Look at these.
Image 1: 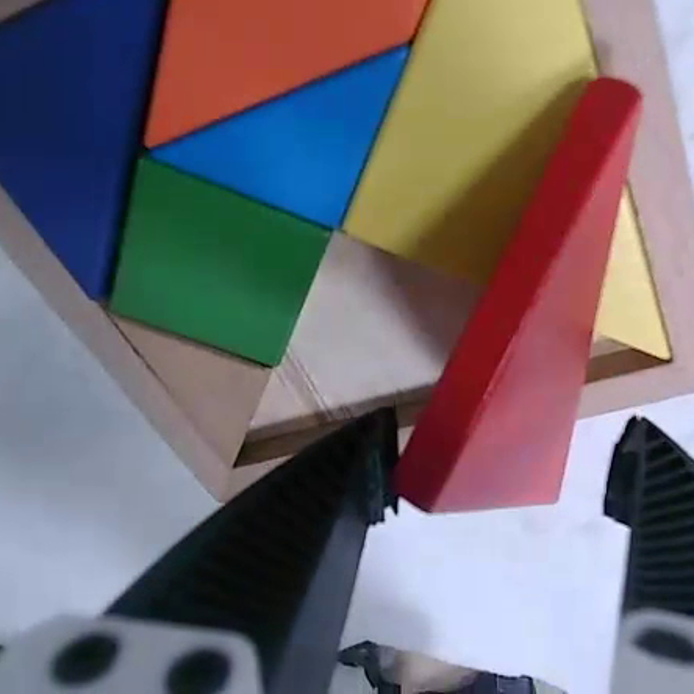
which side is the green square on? left
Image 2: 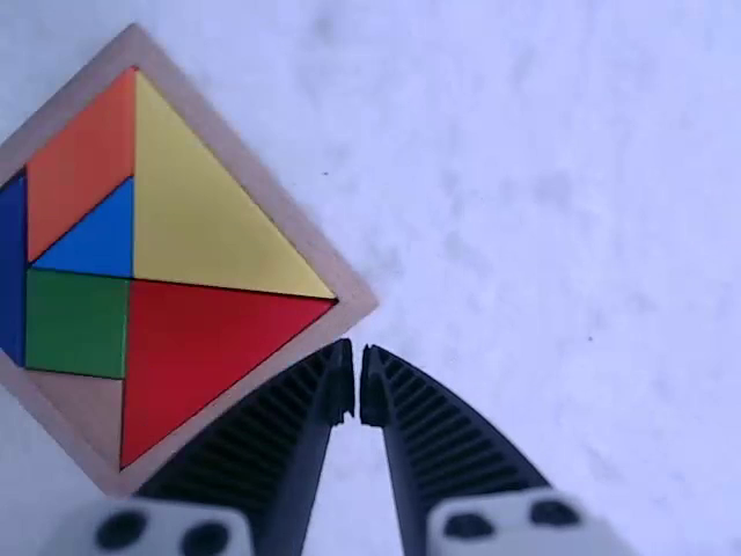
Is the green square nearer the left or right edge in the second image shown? left
